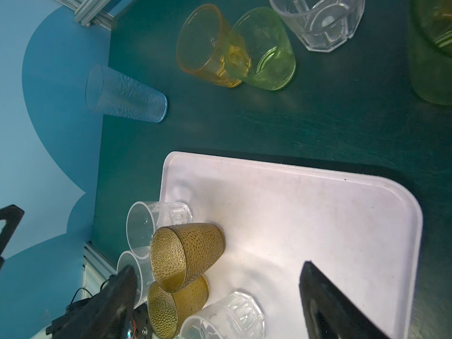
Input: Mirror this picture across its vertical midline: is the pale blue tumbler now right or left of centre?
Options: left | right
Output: right
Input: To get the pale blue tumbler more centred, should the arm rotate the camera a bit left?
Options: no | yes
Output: yes
